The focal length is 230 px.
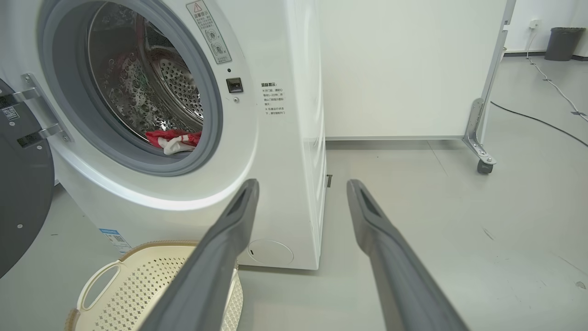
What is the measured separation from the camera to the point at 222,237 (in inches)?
2.93

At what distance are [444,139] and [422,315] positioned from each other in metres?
1.01

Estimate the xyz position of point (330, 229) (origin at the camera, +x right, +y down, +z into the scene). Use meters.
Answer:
(0.106, 0.134, 0.645)

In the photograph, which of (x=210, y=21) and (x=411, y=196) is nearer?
(x=210, y=21)

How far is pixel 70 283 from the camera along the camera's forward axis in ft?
1.92

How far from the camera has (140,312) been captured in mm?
488

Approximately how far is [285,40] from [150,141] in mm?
378

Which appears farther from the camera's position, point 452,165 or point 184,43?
point 452,165

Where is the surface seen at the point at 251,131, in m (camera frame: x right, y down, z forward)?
(-0.066, -0.079, 0.347)

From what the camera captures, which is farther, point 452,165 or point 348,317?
point 452,165

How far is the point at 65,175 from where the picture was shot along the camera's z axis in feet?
1.51

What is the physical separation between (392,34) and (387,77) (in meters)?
0.13

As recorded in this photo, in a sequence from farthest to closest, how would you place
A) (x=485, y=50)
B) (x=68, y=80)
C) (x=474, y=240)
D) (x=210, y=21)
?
(x=485, y=50) → (x=474, y=240) → (x=68, y=80) → (x=210, y=21)

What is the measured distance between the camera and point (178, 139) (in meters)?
0.46

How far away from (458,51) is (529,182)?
47.4 centimetres

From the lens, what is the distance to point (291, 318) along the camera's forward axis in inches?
17.82

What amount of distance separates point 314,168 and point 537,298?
0.50m

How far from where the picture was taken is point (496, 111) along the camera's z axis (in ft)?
3.80

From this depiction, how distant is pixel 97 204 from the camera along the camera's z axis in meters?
0.50

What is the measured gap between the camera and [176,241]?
49.3cm

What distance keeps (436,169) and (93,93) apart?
996 mm

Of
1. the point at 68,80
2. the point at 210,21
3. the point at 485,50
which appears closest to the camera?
the point at 210,21

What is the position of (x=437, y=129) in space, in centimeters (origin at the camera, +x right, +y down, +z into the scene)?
(54.6, -20.0, 84.7)
